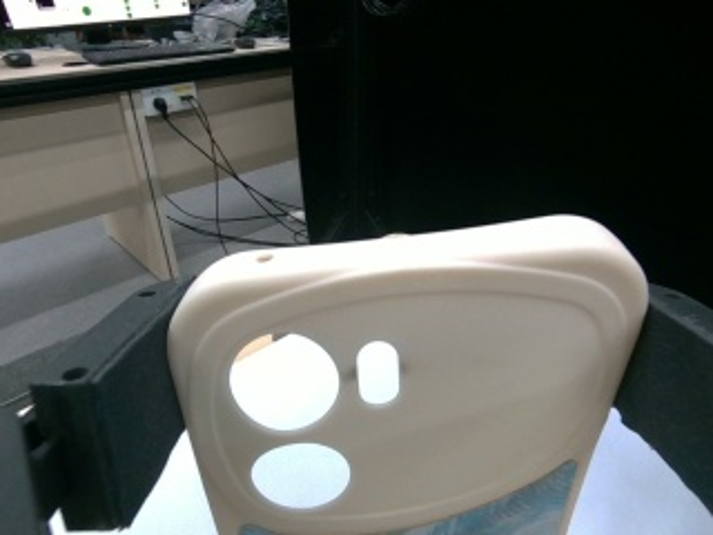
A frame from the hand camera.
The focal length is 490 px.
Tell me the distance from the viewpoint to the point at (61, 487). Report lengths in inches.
2.6 inches
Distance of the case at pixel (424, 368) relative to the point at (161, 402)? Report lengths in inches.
1.7 inches
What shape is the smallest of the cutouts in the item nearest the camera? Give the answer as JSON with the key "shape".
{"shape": "rounded oblong"}
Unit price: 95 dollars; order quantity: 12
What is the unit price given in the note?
95 dollars
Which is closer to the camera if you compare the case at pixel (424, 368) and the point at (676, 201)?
The case at pixel (424, 368)
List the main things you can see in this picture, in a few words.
Phone case, gripper fingers, desk, monitor, keyboard, mouse, cables, power outlet
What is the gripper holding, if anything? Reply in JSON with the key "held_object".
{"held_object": "beige phone case"}
